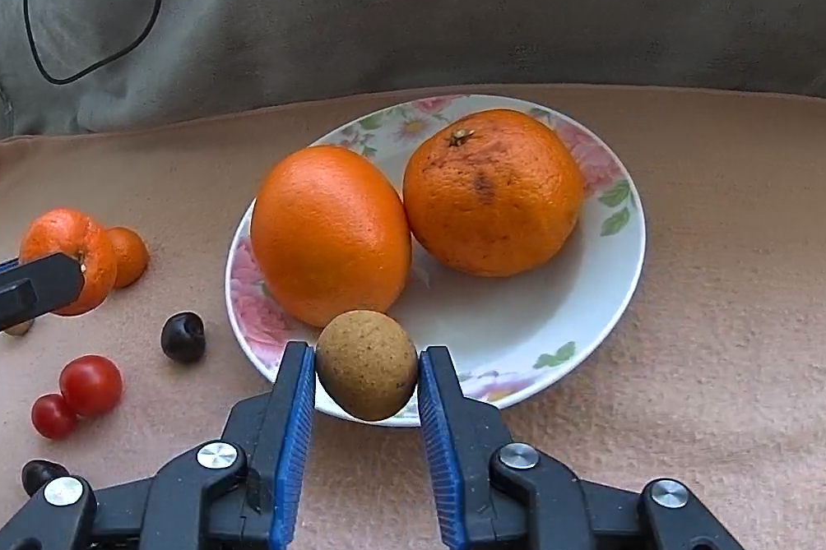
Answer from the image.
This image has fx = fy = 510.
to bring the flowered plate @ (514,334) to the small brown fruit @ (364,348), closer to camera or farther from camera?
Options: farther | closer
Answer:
closer
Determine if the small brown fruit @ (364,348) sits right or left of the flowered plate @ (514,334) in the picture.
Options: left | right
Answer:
left
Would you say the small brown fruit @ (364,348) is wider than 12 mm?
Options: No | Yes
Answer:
Yes
